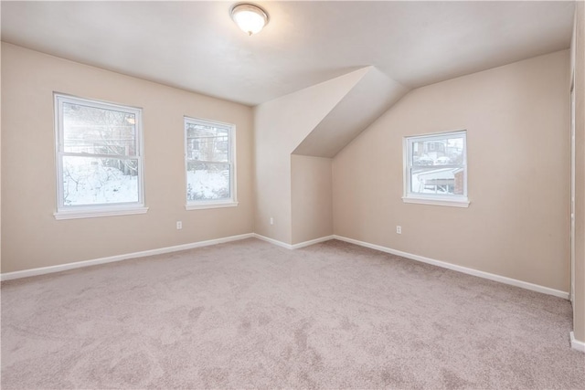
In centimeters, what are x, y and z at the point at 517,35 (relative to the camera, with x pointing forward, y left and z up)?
(228, -202, 144)

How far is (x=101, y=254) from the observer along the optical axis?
3379 millimetres

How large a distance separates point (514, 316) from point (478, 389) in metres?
1.11

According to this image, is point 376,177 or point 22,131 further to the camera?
point 376,177

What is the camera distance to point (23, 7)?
2.12 metres

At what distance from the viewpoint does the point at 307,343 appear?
179 cm

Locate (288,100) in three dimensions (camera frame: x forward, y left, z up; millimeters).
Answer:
(4137, 67, 1532)

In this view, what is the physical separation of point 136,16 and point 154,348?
104 inches

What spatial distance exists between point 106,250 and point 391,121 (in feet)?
14.5

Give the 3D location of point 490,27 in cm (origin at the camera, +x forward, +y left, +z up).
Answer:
(221, -172, 146)

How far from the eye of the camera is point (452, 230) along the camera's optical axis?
327 cm

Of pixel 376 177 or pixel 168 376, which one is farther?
pixel 376 177

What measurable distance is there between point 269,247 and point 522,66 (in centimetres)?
392

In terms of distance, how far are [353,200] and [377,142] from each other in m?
1.04

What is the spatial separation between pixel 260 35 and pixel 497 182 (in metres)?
3.00

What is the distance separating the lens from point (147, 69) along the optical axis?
326cm

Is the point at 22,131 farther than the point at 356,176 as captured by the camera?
No

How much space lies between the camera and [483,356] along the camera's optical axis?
166 centimetres

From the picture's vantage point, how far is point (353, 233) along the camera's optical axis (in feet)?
14.7

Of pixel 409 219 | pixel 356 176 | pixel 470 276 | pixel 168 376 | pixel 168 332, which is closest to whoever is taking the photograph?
pixel 168 376

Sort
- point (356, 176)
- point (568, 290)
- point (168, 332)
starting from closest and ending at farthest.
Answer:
point (168, 332) < point (568, 290) < point (356, 176)

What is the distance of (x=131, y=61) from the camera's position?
9.95ft

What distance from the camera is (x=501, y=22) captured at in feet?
7.02
